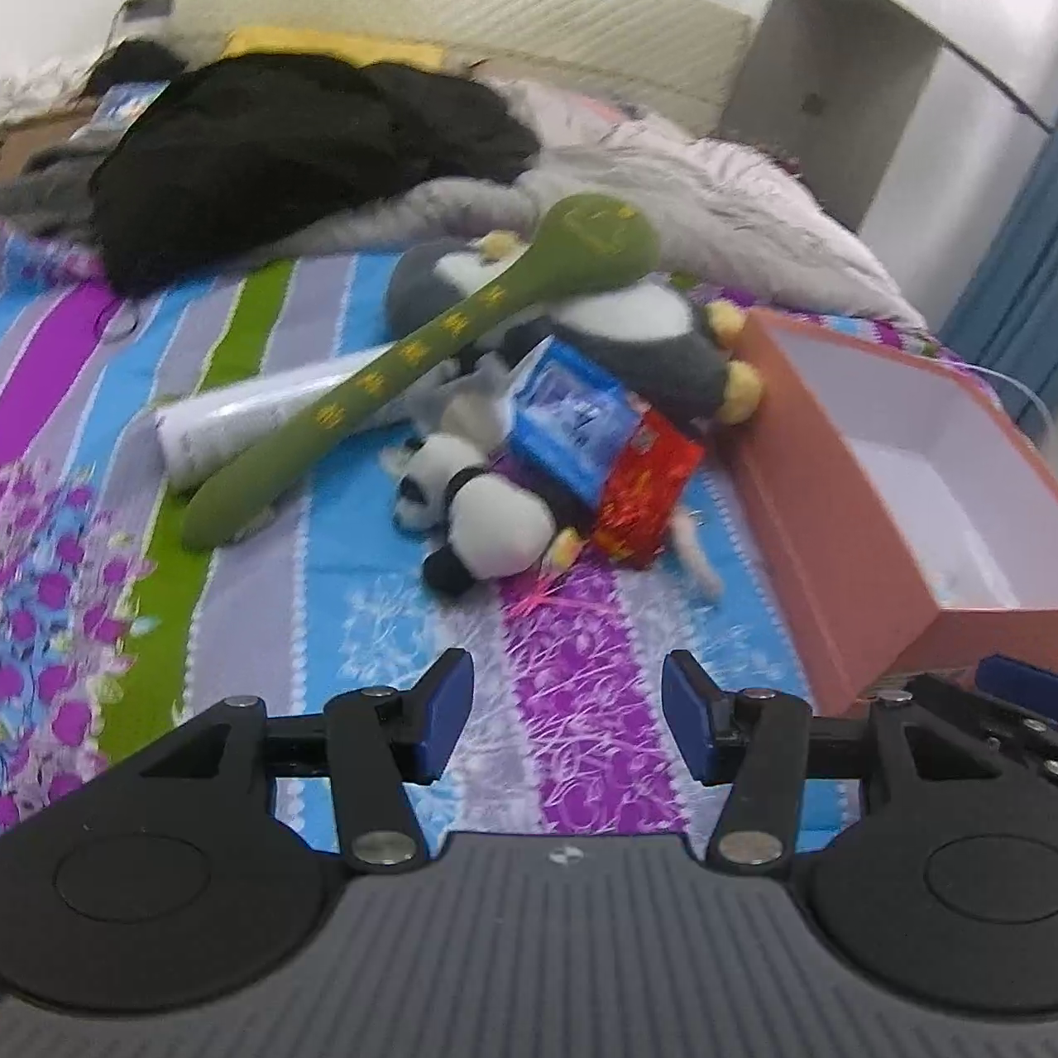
- Can you estimate how wide the blue packet near 576,419 actually is, in cm?
- It measures about 8.4 centimetres.
- What's the depth to the black garment near 250,147, in cm?
- The camera is 46.2 centimetres from the black garment near 250,147.
- Guess how far the red packet near 645,483 is from the lens. (Unit: cm)
- Roughly 41.7 centimetres from the viewpoint.
